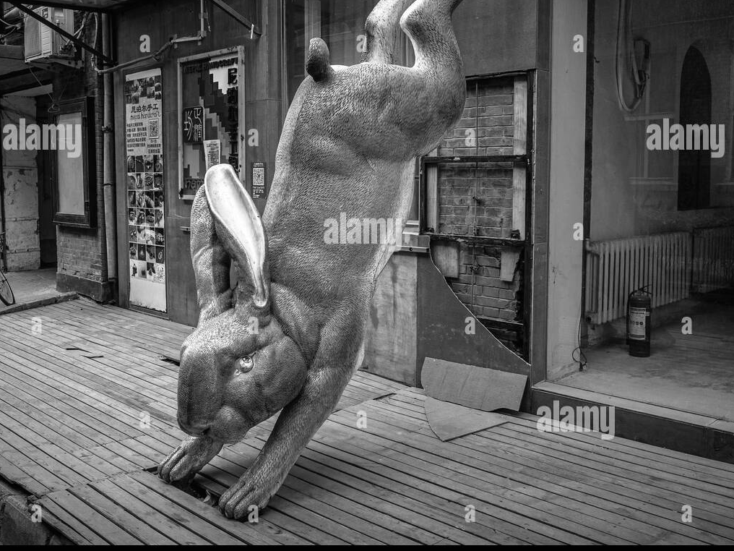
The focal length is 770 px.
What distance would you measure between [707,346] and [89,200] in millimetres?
7699

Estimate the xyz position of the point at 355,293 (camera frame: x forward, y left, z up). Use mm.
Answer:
(4095, 63, -93)

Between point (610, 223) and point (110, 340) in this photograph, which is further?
point (110, 340)

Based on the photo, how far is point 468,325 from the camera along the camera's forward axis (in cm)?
599

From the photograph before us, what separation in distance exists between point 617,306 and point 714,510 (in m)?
3.13

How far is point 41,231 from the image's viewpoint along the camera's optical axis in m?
13.7

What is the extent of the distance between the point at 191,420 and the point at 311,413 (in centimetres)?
62

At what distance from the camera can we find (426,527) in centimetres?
378

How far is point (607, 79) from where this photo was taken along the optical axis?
21.9 feet

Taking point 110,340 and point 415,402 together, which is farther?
point 110,340

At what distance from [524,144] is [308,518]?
3.08m

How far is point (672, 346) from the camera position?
6973 mm

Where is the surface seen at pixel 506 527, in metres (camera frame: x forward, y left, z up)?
(3.77, -0.67, -1.22)

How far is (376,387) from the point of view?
6465mm

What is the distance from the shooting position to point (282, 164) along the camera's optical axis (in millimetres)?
4061

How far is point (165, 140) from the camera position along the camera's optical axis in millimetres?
9078

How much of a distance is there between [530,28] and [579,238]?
163cm

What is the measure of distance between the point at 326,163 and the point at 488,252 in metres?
2.26

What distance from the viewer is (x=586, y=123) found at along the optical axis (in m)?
6.15

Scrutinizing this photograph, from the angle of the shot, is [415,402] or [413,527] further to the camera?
[415,402]

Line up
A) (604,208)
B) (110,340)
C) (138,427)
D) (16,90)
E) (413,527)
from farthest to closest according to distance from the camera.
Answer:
(16,90) > (110,340) > (604,208) > (138,427) > (413,527)

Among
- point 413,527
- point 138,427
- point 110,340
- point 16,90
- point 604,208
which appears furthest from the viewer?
point 16,90

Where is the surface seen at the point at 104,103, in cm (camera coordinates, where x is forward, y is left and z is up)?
(1005, 342, 224)
